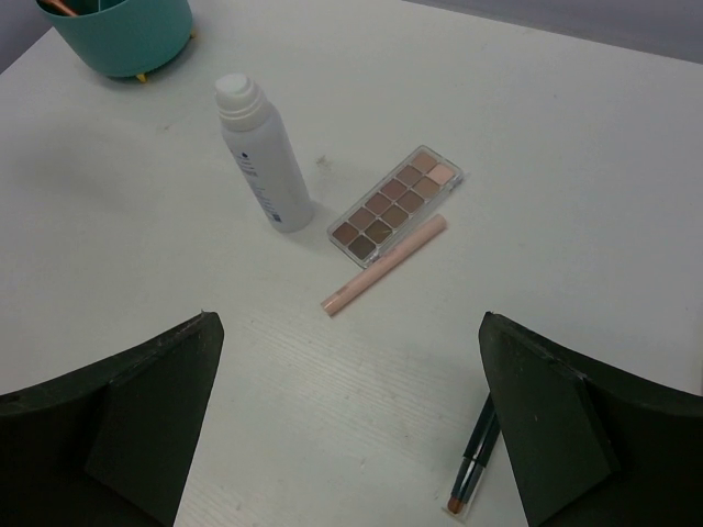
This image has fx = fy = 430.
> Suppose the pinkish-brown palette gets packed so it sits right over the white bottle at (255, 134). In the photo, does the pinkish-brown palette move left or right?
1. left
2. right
1
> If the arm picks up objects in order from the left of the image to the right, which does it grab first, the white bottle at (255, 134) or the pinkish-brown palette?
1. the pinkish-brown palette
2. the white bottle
2
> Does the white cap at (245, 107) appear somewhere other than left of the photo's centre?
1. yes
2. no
2
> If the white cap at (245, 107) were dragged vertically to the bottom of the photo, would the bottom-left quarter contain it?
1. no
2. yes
2
